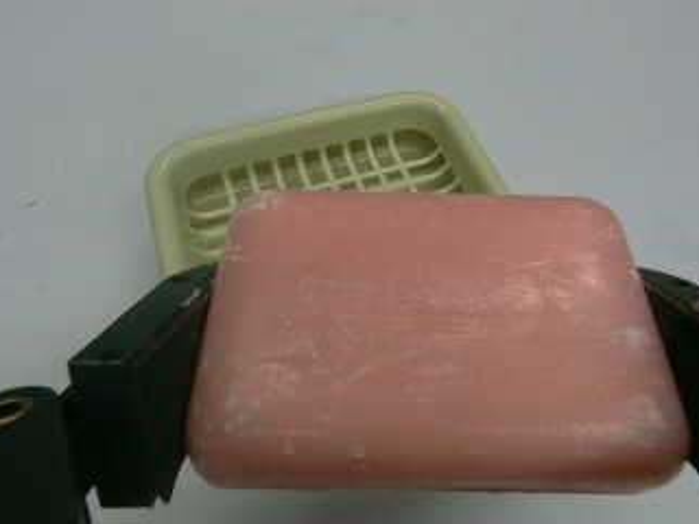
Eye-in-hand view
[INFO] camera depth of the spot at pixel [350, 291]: 3.0 in
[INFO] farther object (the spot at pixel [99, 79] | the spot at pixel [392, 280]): The spot at pixel [99, 79]
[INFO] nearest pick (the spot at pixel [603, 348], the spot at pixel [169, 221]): The spot at pixel [603, 348]
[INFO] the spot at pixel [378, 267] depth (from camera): 3.1 in
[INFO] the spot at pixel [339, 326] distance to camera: 2.9 in
